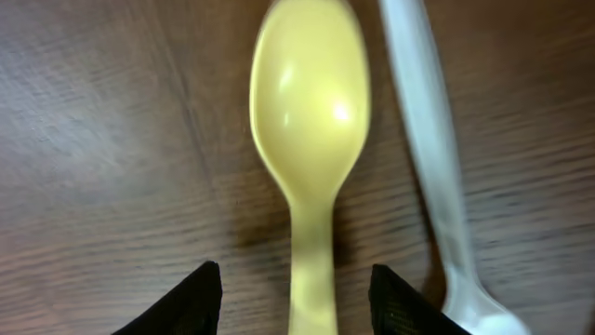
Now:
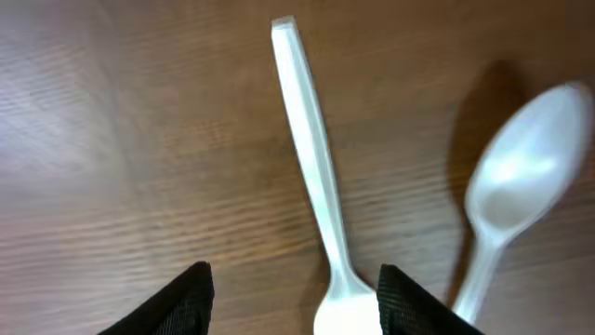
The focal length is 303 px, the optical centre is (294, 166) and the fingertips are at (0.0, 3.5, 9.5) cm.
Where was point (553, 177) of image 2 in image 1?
out of view
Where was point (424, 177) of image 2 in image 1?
[571, 160]
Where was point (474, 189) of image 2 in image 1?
out of view
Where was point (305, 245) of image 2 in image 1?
[412, 250]
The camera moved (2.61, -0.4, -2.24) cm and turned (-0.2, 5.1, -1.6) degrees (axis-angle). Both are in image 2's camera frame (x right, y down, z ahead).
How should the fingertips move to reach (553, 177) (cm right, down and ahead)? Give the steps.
In image 1: out of view, so can't triangulate
Depth by eye: about 12.1 cm
Right of the camera: about 10.5 cm
Down from the camera: about 0.4 cm
Offset = (right, down, depth) - fingertips = (10.5, 0.4, 12.1) - (0.0, 3.5, 9.5) = (10.5, -3.1, 2.6) cm
Between the fingers? no
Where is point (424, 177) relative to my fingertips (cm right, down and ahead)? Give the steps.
In image 1: (571, 160)
Lens distortion: small
Corrected for the turn = (571, 160) rotated by (0.2, -5.1, 1.6) degrees = (525, 166)
Parallax in x = 525 - 424 = 101 px
Pixels from centre = 525 - 294 = 231 px
Depth = (focal length * move right - pixels from centre * move ahead) / parallax = (303 * 2.61 - 231 * (-2.24)) / 101 = (790.83 - (-517.44)) / 101 = 1308.27 / 101 = 13.0 cm
Right of the camera = (x - centre x) * depth / focal length = (424 - 294) * 13.0 / 303 = 5.6 cm
Down from the camera = (y - centre y) * depth / focal length = (177 - 166) * 13.0 / 303 = 0.5 cm
Offset = (right, down, depth) - fingertips = (5.6, 0.5, 13.0) - (0.0, 3.5, 9.5) = (5.6, -3.0, 3.5) cm
Between the fingers? no
